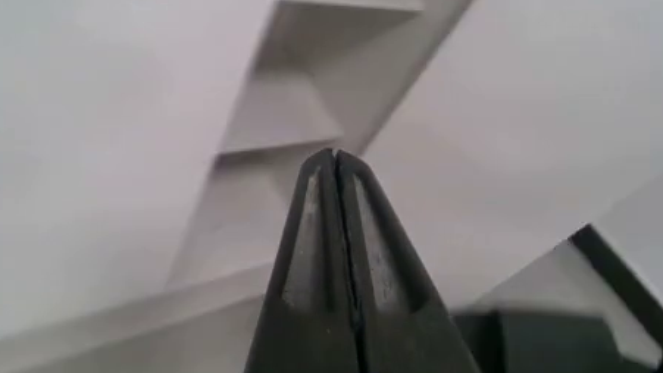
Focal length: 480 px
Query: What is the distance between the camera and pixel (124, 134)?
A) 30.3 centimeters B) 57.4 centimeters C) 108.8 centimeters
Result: A) 30.3 centimeters
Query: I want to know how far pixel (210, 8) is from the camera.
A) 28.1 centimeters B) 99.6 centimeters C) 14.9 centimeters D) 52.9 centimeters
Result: A) 28.1 centimeters
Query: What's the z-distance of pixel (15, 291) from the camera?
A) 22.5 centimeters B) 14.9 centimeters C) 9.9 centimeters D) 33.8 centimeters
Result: D) 33.8 centimeters
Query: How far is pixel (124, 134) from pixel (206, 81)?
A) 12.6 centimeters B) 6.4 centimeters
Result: B) 6.4 centimeters
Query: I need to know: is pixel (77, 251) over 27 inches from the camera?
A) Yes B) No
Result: B) No
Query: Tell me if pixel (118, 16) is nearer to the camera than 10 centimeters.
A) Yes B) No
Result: B) No
